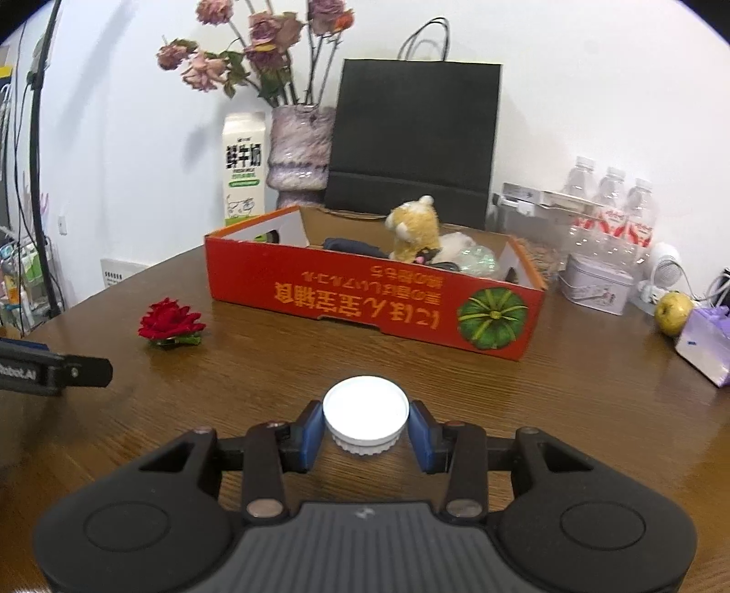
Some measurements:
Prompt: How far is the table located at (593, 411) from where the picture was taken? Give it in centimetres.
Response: around 22.6 centimetres

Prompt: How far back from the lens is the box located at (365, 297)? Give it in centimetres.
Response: around 29.2 centimetres

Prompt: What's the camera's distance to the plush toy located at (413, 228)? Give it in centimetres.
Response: around 37.1 centimetres

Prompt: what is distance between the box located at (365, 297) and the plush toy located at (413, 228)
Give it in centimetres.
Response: around 12.8 centimetres

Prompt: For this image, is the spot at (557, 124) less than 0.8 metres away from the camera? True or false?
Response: true

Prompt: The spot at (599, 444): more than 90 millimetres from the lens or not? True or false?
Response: true

